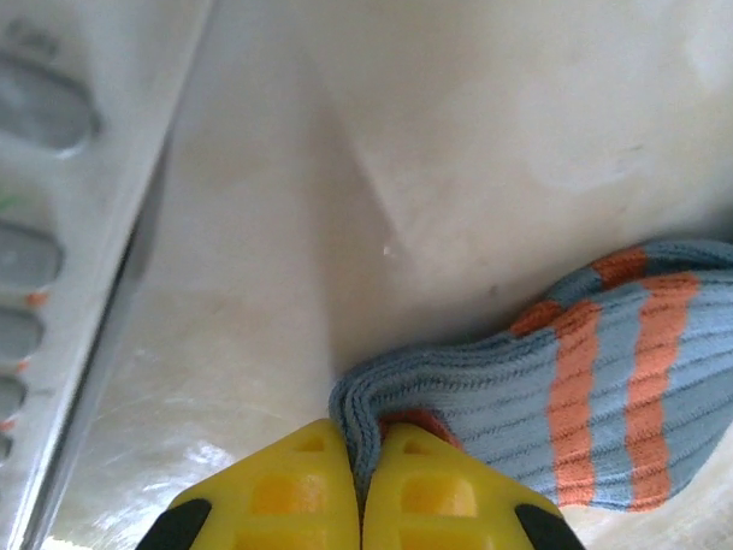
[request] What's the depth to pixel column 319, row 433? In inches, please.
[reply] Pixel column 319, row 433 sits about 3.3 in away.
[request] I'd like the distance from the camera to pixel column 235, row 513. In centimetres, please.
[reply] Looks like 6.0 cm.
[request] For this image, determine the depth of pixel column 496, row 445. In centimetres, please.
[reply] Estimated at 10.4 cm.
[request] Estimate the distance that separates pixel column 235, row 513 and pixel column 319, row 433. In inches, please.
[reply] Close to 1.0 in.
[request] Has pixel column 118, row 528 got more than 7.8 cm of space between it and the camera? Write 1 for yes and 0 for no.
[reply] 1
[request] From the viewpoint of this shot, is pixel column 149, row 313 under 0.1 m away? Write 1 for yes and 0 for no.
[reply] 1
